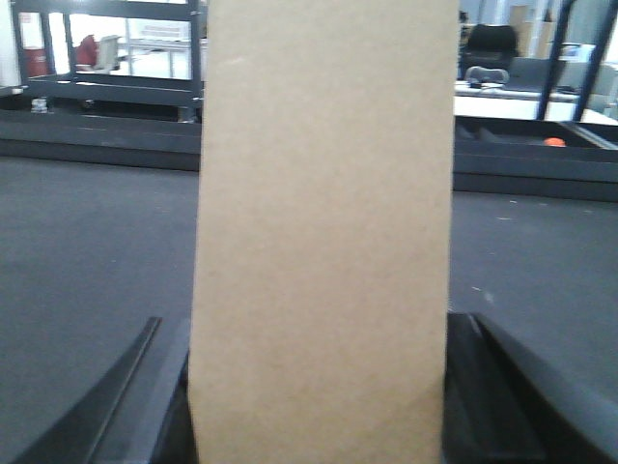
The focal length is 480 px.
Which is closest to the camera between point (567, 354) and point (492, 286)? Point (567, 354)
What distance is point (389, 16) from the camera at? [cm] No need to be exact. 9 cm
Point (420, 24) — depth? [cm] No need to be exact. 9 cm
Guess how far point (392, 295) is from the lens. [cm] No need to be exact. 9 cm
